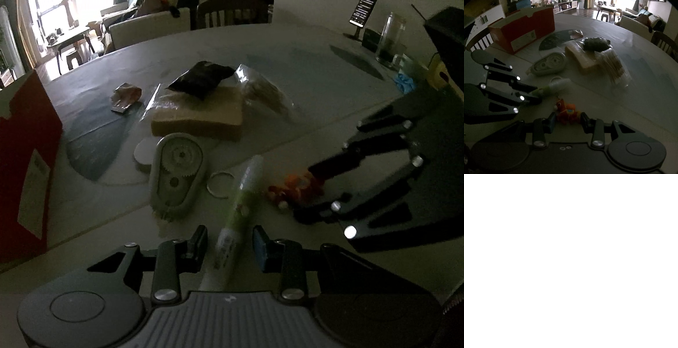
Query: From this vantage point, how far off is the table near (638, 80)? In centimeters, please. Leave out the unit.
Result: 21.1
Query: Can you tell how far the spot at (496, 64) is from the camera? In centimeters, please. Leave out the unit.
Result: 13.2
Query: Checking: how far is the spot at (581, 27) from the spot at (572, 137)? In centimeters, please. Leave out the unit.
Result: 41.5
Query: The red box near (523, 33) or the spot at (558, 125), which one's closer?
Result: spot at (558, 125)
